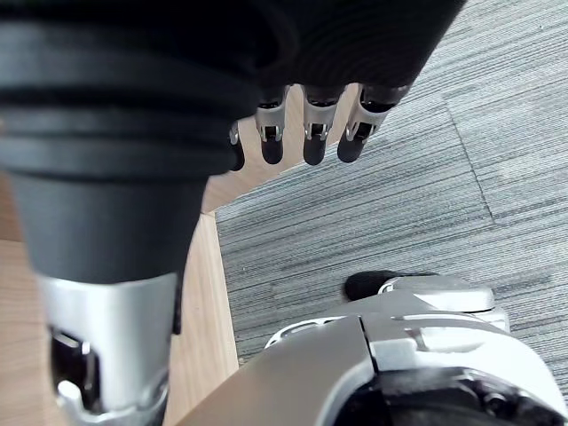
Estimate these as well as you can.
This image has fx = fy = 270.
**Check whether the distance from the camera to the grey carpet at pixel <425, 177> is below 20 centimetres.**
no

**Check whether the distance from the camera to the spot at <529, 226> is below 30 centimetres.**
no

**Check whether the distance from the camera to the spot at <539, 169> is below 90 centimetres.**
yes

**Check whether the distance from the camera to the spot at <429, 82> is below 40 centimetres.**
no

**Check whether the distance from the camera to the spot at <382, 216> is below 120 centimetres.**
yes

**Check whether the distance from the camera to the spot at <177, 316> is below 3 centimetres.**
no

